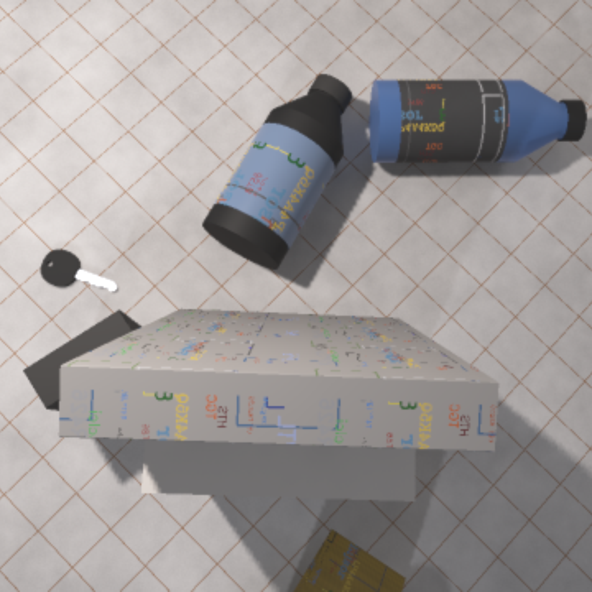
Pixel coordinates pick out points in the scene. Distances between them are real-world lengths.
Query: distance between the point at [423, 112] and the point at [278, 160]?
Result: roughly 105 mm
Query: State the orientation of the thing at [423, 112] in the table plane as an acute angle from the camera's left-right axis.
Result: roughly 1 deg
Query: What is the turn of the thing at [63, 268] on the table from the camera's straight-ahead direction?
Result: roughly 72 deg
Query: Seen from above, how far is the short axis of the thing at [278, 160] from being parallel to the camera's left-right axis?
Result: roughly 27 deg
